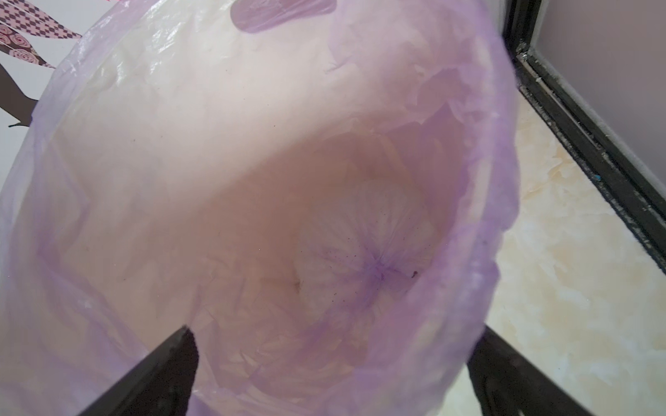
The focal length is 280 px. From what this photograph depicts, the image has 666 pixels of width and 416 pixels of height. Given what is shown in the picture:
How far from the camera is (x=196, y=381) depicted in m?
0.199

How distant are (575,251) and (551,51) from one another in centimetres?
27.3

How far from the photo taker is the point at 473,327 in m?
0.076

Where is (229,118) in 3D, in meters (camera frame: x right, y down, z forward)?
(-0.086, -0.070, 0.224)

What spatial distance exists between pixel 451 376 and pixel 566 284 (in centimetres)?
30.4

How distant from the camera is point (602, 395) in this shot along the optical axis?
268mm

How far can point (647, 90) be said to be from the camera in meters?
0.283

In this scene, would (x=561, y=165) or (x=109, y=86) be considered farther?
(x=561, y=165)

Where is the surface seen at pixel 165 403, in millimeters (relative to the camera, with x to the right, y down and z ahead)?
(-48, 52, 85)

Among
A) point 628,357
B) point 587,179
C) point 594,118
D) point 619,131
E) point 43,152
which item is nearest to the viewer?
point 43,152

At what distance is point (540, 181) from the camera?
1.080 feet

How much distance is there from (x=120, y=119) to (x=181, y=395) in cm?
17.0

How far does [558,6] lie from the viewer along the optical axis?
0.339 metres

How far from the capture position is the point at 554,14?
1.149 feet

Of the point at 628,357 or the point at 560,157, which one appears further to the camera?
the point at 560,157

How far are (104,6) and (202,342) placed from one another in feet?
1.101

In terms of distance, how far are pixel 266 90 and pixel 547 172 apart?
0.330 metres

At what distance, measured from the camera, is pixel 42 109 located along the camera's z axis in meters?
0.155

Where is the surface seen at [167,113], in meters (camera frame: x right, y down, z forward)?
(-0.121, -0.065, 0.198)

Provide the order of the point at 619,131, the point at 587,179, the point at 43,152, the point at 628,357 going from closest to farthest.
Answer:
the point at 43,152 < the point at 628,357 < the point at 587,179 < the point at 619,131

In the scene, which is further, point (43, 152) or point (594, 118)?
point (594, 118)

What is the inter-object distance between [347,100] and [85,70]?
0.173 meters

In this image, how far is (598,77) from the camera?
33.1cm
